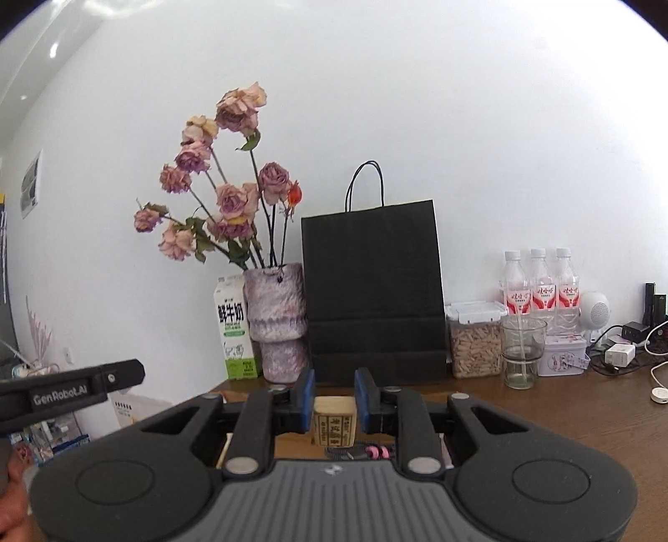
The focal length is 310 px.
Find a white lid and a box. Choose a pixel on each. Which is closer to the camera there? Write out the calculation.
White lid: pixel (476, 311), depth ≈ 51.8 cm
Box: pixel (242, 364), depth ≈ 67.4 cm
Comparison: 51.8 < 67.4
Closer to the camera: white lid
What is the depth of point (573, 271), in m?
0.507
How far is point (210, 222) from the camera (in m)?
0.628
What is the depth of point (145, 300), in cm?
86.2
